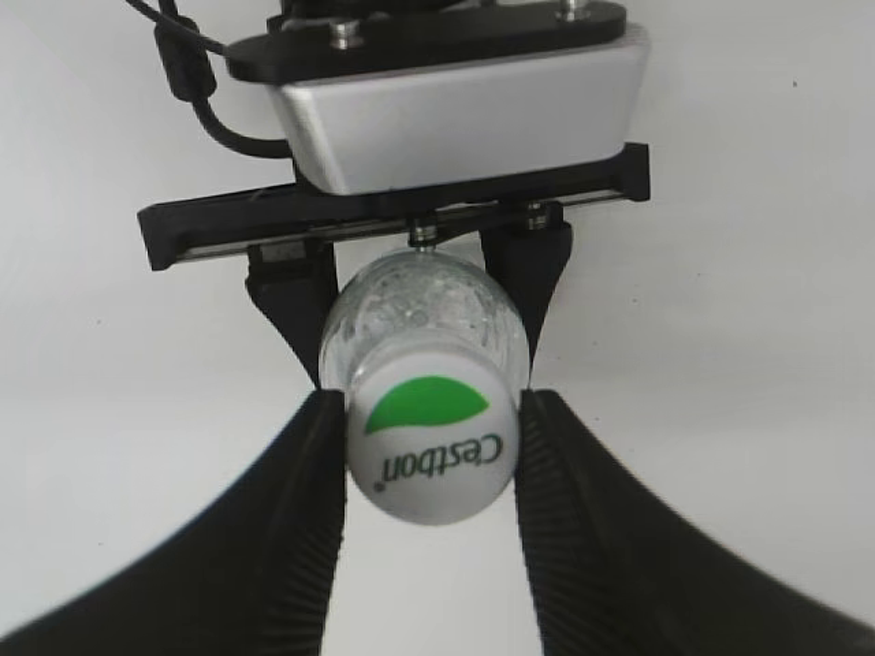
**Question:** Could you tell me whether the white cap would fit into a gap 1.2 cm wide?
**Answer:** no

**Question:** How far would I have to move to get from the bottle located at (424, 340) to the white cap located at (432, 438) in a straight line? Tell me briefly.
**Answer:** About 1.7 cm, straight-line.

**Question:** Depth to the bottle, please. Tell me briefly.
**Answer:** Estimated at 11.5 cm.

